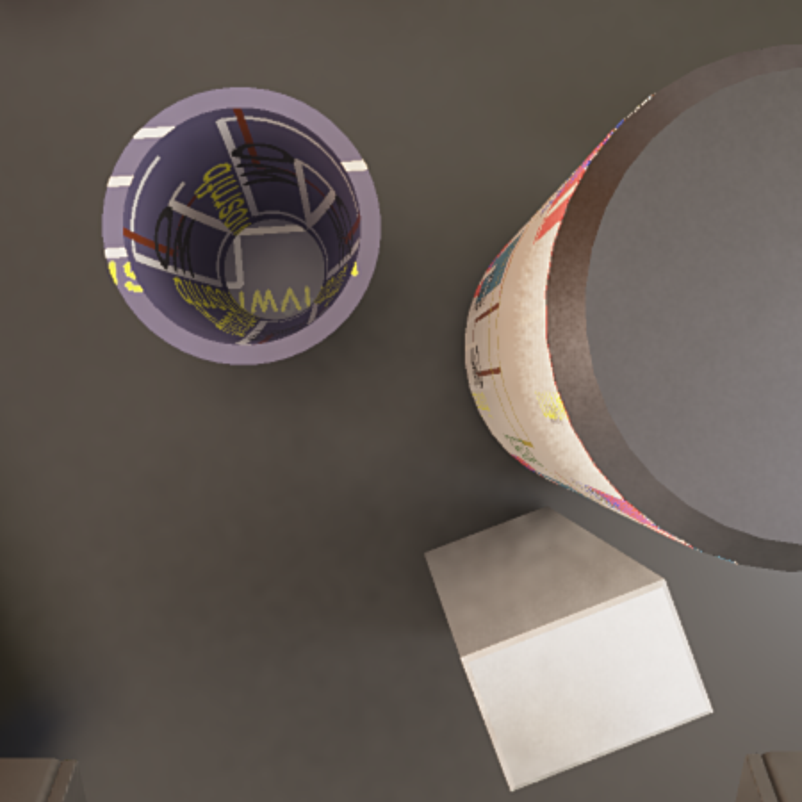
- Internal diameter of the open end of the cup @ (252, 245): 0.040 m
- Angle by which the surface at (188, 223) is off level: 81°
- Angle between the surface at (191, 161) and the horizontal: 83°
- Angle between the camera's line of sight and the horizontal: 88°
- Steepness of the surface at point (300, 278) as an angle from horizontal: 0°
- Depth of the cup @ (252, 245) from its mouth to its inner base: 0.063 m
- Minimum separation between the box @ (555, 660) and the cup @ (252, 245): 0.050 m
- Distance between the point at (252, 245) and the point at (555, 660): 0.132 m
